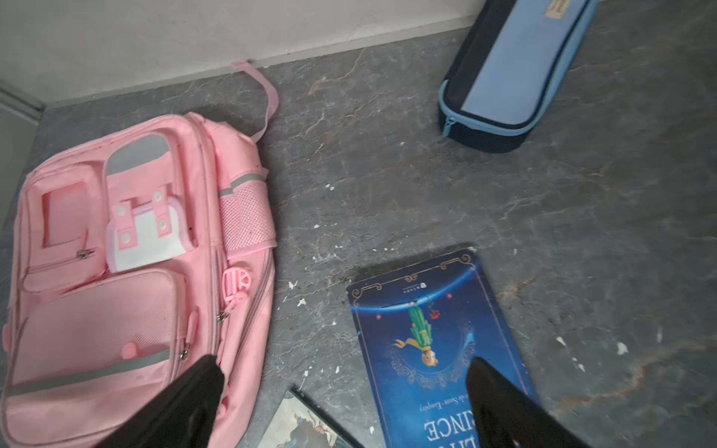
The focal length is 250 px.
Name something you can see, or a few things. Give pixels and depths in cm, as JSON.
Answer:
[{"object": "bag", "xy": [117, 310], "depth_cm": 27.7}, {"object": "blue book", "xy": [427, 330], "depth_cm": 25.8}, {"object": "blue pencil case", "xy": [512, 70], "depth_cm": 27.7}]

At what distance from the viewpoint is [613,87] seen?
11.35 inches

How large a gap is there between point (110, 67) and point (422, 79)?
56.1 cm

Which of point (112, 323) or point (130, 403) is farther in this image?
point (112, 323)

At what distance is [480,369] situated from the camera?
85mm

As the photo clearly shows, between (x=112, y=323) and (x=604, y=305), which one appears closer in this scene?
(x=604, y=305)

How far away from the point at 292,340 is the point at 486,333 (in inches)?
8.26

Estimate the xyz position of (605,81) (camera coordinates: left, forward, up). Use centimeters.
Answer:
(-30.4, 29.1, 15.4)

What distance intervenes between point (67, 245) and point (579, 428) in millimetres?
594

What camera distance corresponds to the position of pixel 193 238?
0.306 m

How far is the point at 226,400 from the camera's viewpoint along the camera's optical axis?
0.895 feet

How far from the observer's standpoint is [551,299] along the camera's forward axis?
0.823 feet

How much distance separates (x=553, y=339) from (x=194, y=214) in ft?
1.354

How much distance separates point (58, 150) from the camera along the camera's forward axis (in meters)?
0.486

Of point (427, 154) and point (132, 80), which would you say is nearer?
point (427, 154)

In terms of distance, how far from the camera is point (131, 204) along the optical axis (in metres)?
0.320

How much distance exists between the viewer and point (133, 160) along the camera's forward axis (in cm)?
33.3

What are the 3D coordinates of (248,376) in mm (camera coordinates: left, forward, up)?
(106, 279, -159)
